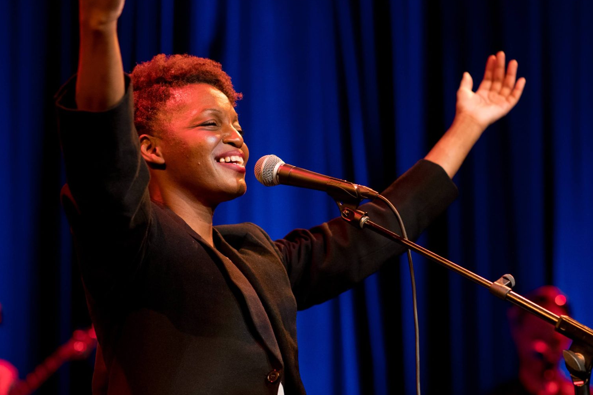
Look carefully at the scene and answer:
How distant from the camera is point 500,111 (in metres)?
2.45

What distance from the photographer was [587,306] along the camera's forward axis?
182 inches

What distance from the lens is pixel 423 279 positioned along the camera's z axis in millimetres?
4600

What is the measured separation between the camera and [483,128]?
2.45 m

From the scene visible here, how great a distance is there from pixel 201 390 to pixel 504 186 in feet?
10.9

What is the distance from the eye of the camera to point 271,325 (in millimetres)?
1796

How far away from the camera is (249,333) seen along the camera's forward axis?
173cm

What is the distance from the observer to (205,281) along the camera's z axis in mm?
1743

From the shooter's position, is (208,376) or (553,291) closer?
(208,376)

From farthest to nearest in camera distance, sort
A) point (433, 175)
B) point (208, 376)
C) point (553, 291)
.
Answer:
point (553, 291) → point (433, 175) → point (208, 376)

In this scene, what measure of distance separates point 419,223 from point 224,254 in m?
0.53

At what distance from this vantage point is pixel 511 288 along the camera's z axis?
180 centimetres

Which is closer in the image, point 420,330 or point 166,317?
point 166,317

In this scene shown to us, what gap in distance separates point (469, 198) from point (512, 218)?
0.22 meters

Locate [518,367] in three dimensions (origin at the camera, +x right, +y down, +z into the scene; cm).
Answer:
(101, 77, 452)

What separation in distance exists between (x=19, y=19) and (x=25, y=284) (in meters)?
1.21

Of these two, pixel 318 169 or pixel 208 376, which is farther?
pixel 318 169

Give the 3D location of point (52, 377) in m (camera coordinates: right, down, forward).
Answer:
(-1.05, 0.78, 4.38)

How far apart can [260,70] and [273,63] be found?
7cm

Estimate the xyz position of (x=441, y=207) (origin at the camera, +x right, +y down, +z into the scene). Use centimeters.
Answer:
(33, 2, 231)

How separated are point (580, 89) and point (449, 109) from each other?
2.17 ft

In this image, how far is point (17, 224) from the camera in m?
4.47

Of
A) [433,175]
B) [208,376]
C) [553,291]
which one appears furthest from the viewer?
[553,291]
